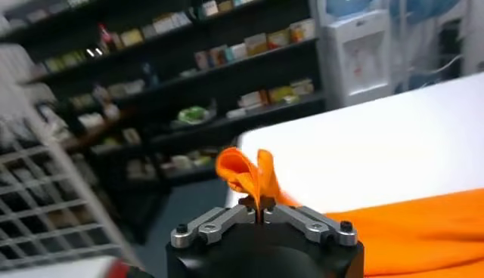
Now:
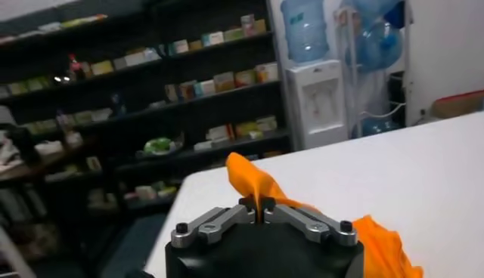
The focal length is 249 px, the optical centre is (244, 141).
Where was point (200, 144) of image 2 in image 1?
[233, 112]
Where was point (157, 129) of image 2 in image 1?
[189, 98]
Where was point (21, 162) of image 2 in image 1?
[69, 134]
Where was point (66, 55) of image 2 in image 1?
[96, 26]
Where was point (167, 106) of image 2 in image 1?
[198, 74]
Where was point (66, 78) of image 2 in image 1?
[99, 51]
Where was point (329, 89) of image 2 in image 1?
[373, 44]
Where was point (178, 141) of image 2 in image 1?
[211, 110]
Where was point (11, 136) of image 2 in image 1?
[57, 111]
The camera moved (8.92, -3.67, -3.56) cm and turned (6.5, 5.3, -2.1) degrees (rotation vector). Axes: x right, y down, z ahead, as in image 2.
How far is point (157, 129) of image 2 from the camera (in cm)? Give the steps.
In image 1: (189, 98)
Lens distortion: small
With the camera's turn undone = (189, 98) rotated by (-6.5, -5.3, 2.1) degrees = (166, 124)
Shift in x = 166 - 157 = 9 px, too small to triangulate
Estimated depth ≈ 201.6 cm
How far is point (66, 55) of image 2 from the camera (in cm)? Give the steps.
In image 1: (96, 26)
Lens distortion: small
With the camera's turn undone = (96, 26) rotated by (-6.5, -5.3, 2.1) degrees = (75, 47)
Shift in x = 75 - 66 = 9 px, too small to triangulate
Estimated depth ≈ 187.8 cm
